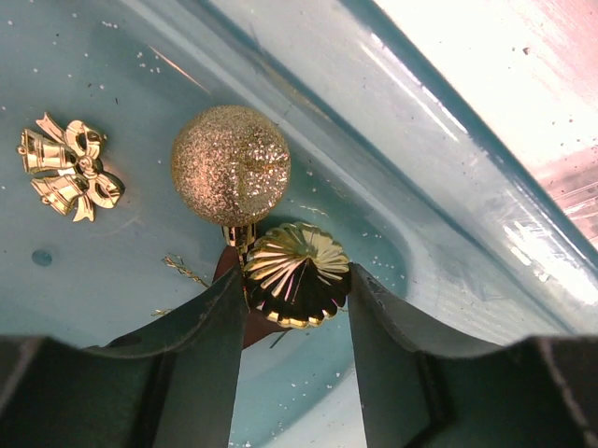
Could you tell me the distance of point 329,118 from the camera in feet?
0.437

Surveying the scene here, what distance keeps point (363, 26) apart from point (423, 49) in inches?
0.90

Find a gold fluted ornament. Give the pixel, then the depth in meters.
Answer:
(295, 273), 0.133 meters

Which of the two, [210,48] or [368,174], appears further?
[368,174]

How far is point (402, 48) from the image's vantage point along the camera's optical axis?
0.125m

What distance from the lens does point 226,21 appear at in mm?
117

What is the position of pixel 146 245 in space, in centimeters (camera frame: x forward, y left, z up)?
(14.6, 6.2, -0.7)

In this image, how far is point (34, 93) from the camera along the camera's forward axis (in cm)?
11.9

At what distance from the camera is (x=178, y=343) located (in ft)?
0.233

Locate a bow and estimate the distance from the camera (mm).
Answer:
(67, 168), 127 mm

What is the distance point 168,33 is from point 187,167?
0.046 meters

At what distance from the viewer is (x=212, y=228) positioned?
0.478ft

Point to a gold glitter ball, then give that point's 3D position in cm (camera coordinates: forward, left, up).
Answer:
(231, 164), at (10.5, 2.0, 1.8)

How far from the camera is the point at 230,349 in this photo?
0.107m

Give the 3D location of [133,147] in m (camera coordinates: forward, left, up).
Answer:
(0.130, 0.060, 0.029)

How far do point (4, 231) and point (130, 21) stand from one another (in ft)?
0.301

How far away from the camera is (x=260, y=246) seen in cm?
13.7

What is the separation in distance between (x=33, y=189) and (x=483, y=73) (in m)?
0.169

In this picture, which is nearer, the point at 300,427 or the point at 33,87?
the point at 33,87

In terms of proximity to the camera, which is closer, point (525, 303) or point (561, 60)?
point (561, 60)
